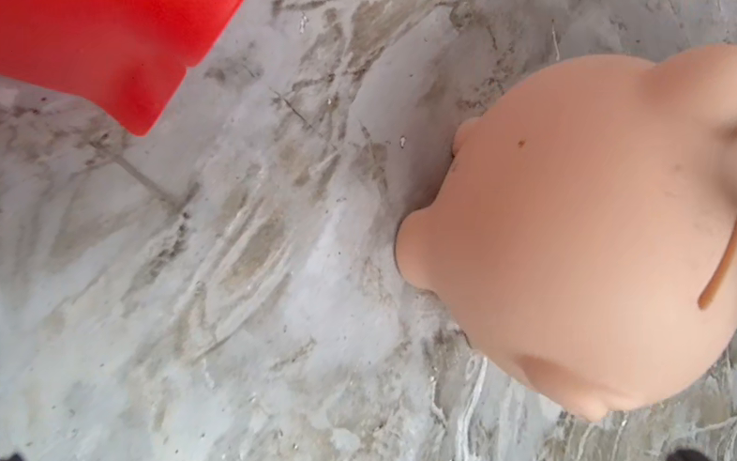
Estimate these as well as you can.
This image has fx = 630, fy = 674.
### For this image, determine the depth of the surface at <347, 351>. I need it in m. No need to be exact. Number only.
0.23

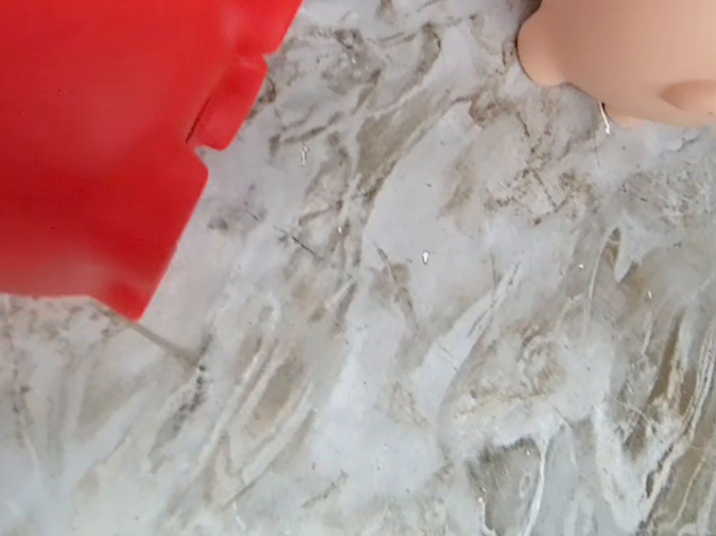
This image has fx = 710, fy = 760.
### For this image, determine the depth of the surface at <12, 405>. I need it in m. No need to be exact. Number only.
0.20

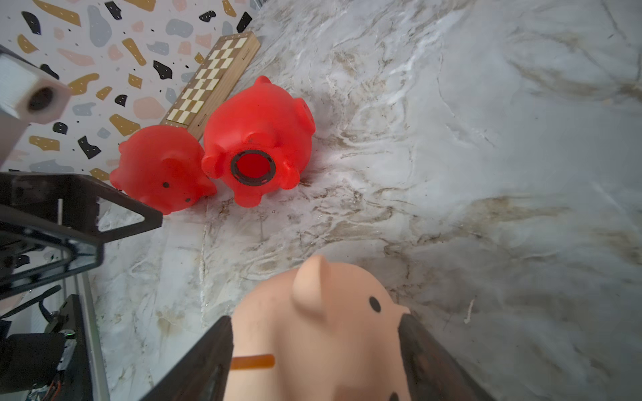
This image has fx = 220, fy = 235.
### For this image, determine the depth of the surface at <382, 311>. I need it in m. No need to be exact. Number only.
0.12

